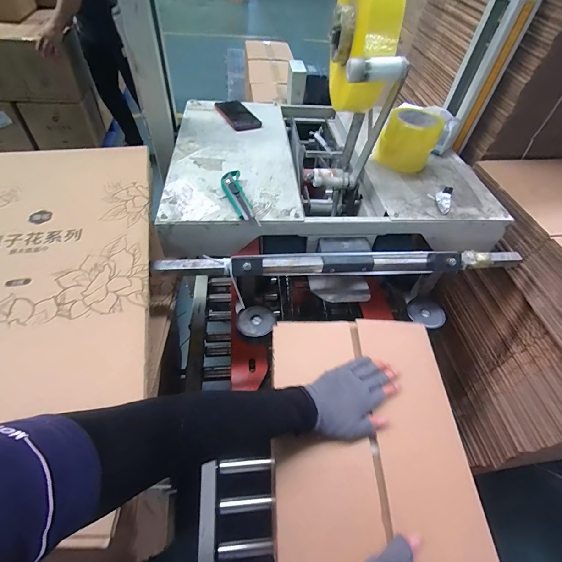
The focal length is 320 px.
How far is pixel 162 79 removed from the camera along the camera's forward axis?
0.689 m

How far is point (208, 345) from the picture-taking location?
92.0cm

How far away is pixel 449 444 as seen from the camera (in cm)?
48.9

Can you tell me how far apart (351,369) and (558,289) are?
1.512ft

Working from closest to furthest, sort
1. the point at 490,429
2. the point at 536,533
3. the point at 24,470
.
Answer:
the point at 24,470 < the point at 490,429 < the point at 536,533

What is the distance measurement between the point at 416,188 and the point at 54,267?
67.6 centimetres

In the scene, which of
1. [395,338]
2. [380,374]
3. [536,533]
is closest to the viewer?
[380,374]

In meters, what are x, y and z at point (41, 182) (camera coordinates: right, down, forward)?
(-0.449, -0.184, 0.593)

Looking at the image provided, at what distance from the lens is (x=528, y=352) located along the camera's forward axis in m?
0.728

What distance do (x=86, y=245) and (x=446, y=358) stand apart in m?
1.042

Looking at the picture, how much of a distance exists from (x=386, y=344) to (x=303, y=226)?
26.2cm

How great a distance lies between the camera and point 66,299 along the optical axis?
44.5cm

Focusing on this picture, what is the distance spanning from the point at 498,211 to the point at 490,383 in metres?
0.485

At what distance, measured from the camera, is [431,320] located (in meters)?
0.635

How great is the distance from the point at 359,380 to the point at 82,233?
1.681 feet

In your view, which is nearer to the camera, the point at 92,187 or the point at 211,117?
the point at 92,187

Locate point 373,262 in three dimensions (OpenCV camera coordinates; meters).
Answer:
(0.172, -0.034, 0.588)

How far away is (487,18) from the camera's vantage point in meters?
0.698

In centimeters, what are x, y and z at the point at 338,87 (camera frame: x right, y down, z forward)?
(10.2, -34.4, 56.6)

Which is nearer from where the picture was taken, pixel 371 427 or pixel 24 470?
pixel 24 470

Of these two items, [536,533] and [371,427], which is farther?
[536,533]

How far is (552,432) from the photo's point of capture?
686 millimetres

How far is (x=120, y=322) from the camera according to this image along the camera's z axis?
439 millimetres
